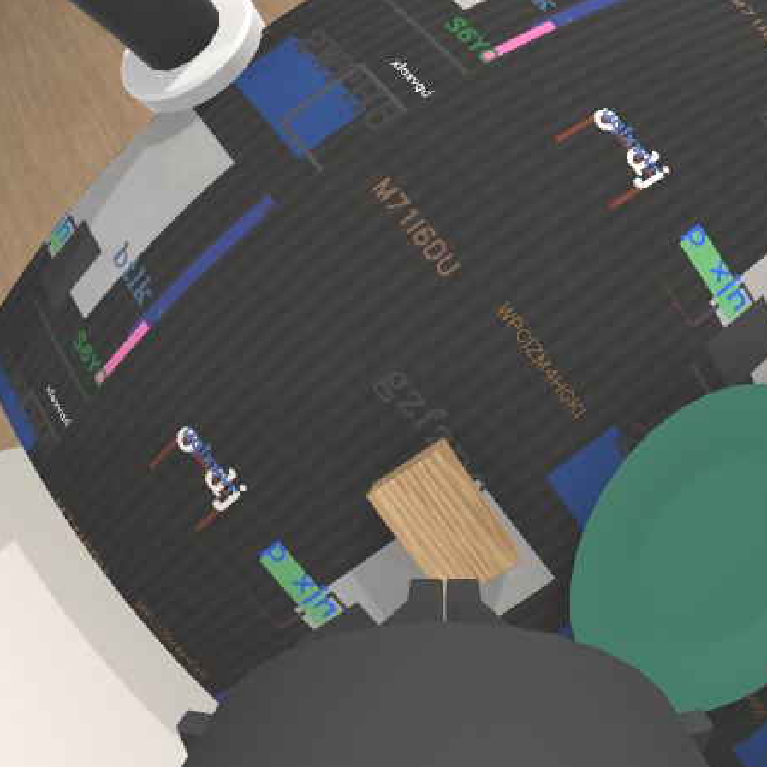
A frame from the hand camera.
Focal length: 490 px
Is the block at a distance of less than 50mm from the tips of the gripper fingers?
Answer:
No
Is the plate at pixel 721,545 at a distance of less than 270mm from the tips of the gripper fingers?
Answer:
Yes
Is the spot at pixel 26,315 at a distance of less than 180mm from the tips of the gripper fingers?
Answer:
No
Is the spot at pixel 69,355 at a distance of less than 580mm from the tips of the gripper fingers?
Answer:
Yes
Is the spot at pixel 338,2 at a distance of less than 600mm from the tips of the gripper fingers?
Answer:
Yes
